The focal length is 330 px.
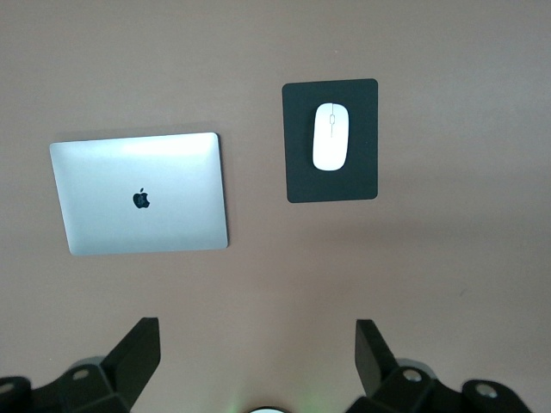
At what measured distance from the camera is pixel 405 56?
22.00 inches

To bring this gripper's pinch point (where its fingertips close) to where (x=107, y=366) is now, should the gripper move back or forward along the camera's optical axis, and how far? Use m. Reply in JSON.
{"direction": "back", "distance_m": 0.050}

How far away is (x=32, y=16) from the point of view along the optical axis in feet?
1.81

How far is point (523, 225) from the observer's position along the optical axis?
61.6 cm

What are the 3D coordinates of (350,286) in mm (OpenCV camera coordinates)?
(140, 147, 645)

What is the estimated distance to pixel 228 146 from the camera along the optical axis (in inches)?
23.36

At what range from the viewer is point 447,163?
0.59m

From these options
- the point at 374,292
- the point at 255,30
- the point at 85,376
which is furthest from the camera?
the point at 374,292

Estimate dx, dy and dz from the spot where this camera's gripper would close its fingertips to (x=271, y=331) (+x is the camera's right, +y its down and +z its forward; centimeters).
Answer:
(-0.3, 18.1, 50.2)

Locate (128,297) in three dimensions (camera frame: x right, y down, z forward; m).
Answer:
(-0.295, 0.172, 0.655)

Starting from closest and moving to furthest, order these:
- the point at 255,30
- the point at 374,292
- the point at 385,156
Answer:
the point at 255,30
the point at 385,156
the point at 374,292

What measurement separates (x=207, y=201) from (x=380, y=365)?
0.52 meters

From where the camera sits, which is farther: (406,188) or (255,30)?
(406,188)

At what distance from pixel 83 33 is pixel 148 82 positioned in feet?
0.43

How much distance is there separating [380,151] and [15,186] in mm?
669

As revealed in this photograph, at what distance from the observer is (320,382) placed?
689mm

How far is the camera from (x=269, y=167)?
1.969 feet

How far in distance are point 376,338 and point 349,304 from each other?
54.8cm

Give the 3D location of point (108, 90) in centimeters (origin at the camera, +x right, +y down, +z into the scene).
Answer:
(-29.6, -20.8, 57.6)

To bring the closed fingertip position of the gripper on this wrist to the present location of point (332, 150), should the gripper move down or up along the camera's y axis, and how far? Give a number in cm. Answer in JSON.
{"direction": "up", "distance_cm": 16.5}

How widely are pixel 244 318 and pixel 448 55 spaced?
603mm

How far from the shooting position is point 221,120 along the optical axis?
0.58 m

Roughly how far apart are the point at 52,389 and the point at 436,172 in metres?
0.62

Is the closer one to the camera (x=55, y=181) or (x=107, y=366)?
(x=107, y=366)

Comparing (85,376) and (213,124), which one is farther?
(213,124)

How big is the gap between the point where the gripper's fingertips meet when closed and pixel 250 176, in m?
0.46

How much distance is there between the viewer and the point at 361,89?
0.57 metres
